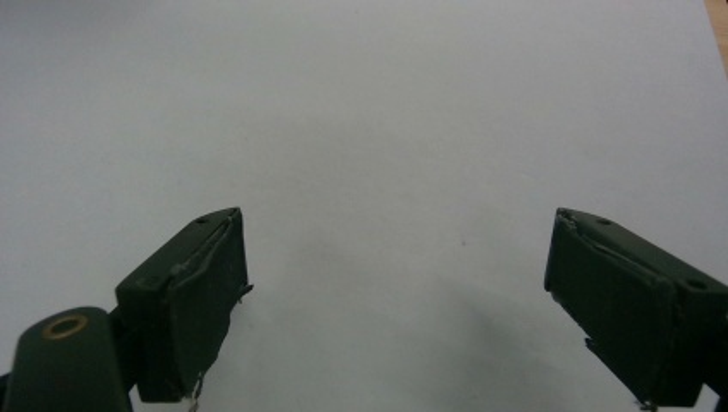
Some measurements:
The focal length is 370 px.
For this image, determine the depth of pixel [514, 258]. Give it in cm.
13.4 centimetres
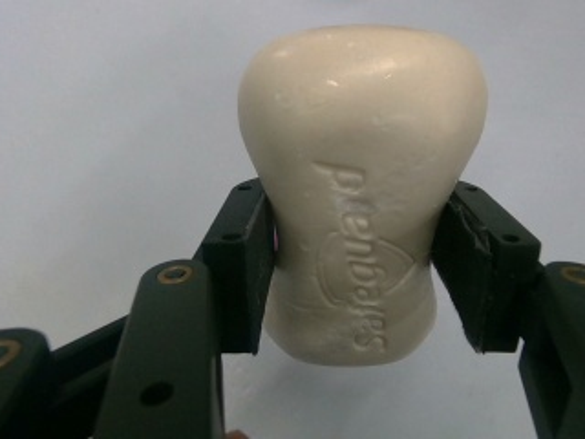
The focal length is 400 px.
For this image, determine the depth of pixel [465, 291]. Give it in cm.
8.6 centimetres
